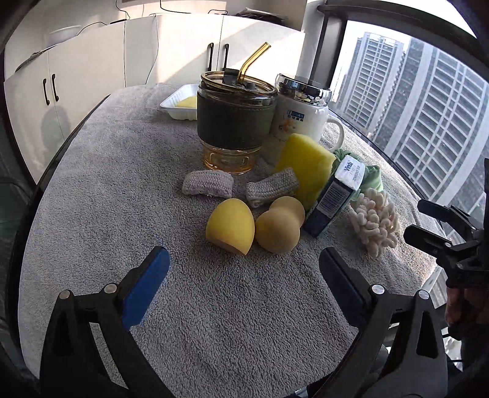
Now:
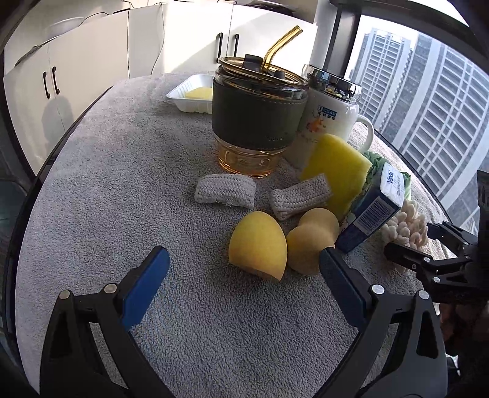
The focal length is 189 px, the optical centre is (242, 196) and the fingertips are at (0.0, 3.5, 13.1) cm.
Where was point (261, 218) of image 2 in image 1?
[233, 204]
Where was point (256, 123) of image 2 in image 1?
[231, 128]
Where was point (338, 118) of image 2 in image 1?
[306, 120]
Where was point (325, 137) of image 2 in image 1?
[291, 136]
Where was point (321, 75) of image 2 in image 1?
[291, 83]
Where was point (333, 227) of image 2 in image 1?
[298, 212]
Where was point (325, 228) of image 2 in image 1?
[291, 213]
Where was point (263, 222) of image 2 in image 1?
[235, 207]
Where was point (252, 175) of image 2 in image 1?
[233, 172]
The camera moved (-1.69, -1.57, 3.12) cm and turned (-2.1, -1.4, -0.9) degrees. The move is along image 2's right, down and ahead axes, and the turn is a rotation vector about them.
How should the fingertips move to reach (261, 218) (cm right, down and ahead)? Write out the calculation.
Same point in image 1: (233, 204)
Lens distortion: small
Without the rotation = (233, 204) rotated by (2.1, 1.4, 0.9) degrees = (238, 197)
Shift in x = 238 - 261 = -23 px
Pixels from centre = 238 - 242 = -4 px
Depth = (focal length × move right - pixels from centre × move ahead) / shift = (189 × (-1.69) - (-4) × 3.12) / (-23) = (-319.41 - (-12.48)) / (-23) = -306.93 / (-23) = 13.3 cm
Right of the camera = (x - centre x) × depth / focal length = (261 - 242) × 13.3 / 189 = 1.3 cm
Down from the camera = (y - centre y) × depth / focal length = (218 - 196) × 13.3 / 189 = 1.5 cm
From the fingertips = (right, down, depth) - fingertips = (1.3, 1.5, 13.3) - (0.0, 3.5, 13.1) = (1.3, -2.0, 0.2) cm
Would the fingertips close on that exact spot? maybe
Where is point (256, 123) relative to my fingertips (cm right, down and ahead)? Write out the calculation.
Same point in image 1: (231, 128)
Lens distortion: too large to triangulate
Depth ≈ 14.4 cm
Right of the camera ≈ 1.1 cm
Down from the camera ≈ -5.8 cm
From the fingertips = (right, down, depth) - fingertips = (1.1, -5.8, 14.4) - (0.0, 3.5, 13.1) = (1.1, -9.3, 1.3) cm
Would the fingertips close on that exact spot? no
